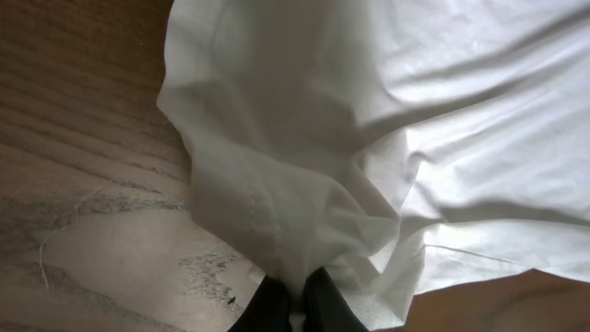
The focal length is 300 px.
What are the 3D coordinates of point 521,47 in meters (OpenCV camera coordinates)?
(0.136, -0.072, 0.180)

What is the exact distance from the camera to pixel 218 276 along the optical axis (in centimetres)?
16.1

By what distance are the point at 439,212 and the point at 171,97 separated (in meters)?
0.170

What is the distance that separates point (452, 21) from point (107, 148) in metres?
0.192

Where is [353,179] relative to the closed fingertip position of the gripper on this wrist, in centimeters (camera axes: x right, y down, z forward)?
(3.2, -2.6, 7.2)

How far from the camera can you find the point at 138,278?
150 millimetres

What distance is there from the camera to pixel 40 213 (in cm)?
13.4

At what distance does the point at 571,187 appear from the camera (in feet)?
0.693

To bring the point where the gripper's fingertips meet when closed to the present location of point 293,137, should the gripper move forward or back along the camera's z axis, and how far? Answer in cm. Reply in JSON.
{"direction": "forward", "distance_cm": 6.6}

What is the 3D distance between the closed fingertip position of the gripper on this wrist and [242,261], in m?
0.077

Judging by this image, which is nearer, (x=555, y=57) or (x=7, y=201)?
(x=7, y=201)

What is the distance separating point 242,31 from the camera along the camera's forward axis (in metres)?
0.144

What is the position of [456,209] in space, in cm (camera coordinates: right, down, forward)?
(10.4, 2.8, 19.4)

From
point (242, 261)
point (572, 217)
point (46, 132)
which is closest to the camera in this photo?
point (46, 132)

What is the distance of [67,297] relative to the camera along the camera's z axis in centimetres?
14.3

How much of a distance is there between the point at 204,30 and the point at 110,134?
65 millimetres

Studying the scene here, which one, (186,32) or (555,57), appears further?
(555,57)

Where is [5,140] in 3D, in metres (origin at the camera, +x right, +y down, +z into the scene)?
(-0.124, -0.011, 0.126)

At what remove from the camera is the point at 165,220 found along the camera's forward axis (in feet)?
0.490

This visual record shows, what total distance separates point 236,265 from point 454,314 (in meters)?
0.163

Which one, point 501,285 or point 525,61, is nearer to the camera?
point 525,61

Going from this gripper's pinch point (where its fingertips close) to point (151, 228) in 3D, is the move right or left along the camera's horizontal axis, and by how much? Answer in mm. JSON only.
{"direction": "left", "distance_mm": 72}

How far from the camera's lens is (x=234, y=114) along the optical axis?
0.151 metres

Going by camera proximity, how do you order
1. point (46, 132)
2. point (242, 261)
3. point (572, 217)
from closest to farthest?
point (46, 132) → point (242, 261) → point (572, 217)

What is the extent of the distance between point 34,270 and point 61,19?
4.45 inches

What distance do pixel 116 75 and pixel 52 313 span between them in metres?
0.117

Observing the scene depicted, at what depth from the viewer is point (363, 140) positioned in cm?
16.9
